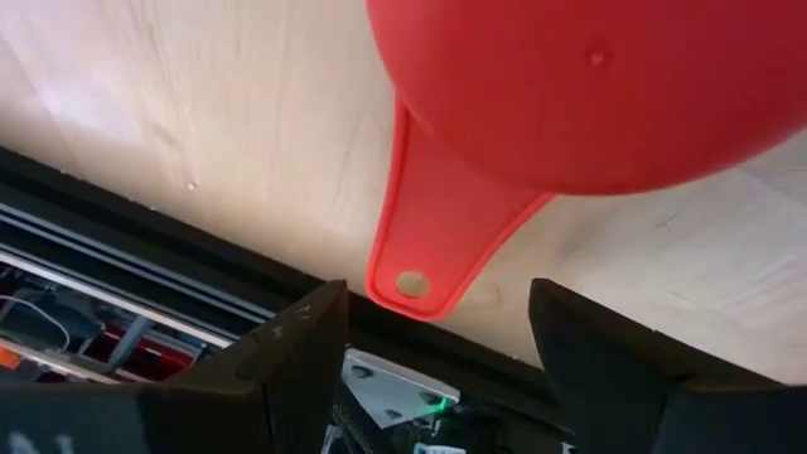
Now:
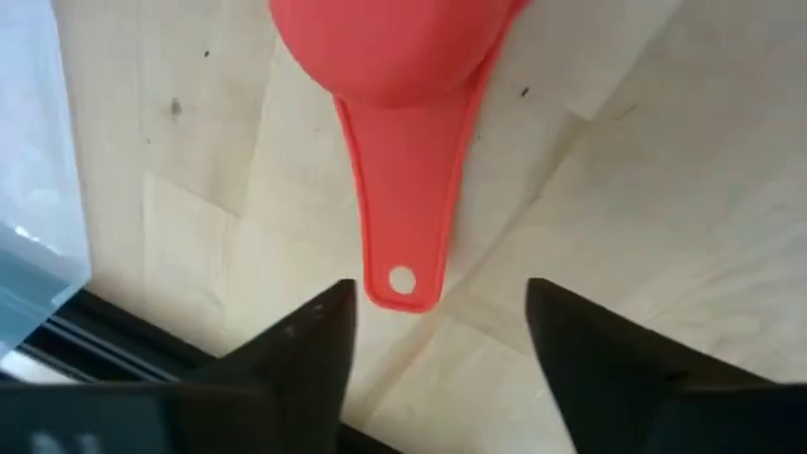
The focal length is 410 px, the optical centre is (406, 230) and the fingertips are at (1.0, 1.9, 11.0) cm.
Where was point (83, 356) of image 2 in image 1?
[9, 229]
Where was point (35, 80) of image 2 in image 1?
out of view
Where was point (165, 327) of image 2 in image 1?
[105, 183]
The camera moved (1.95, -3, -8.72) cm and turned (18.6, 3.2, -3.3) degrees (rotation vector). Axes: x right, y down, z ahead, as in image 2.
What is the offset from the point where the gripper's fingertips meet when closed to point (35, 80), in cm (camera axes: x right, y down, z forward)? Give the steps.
In image 1: out of view, so can't triangulate
Depth ≈ 16.4 cm
Right of the camera ≈ -15.0 cm
Down from the camera ≈ -6.1 cm
From the fingertips = (right, down, depth) − fingertips = (-15.0, -6.1, 16.4) − (1.0, 1.9, 11.0) = (-16.0, -8.0, 5.4) cm
If I closed now, would that point be between the fingertips? no
